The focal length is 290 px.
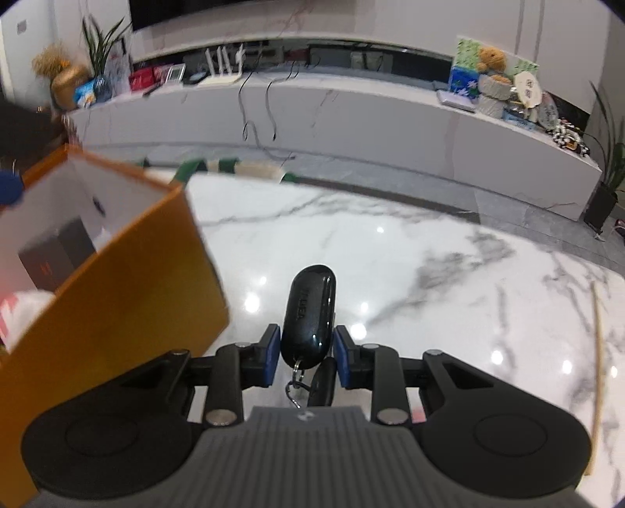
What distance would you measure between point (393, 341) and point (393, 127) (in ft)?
3.399

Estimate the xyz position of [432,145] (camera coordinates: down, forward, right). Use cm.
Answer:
(-46.2, 100.9, 48.9)

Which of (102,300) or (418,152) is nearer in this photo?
(102,300)

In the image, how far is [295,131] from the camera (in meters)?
1.145

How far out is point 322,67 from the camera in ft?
3.789

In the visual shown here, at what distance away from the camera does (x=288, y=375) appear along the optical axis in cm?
18.2

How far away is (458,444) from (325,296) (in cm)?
10.6

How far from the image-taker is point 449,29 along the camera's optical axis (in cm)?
81.2

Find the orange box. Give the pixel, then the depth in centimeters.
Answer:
[117, 293], 11.1 centimeters

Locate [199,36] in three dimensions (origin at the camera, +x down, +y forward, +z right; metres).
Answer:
(-1.174, 1.105, -0.562)

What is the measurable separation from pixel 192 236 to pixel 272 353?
2.95 inches

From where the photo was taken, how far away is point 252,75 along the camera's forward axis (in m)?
1.131

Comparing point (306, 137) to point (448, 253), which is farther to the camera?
point (306, 137)

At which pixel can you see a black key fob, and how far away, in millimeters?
[309, 321], 135 millimeters

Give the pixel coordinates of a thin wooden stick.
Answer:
(598,367)

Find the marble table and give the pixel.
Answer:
[430,266]

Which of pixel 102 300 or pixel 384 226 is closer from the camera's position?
pixel 102 300

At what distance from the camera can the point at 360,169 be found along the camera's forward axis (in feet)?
3.672

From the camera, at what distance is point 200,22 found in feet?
3.394

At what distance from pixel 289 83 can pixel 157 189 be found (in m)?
1.129

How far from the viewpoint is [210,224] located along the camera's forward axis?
286 millimetres
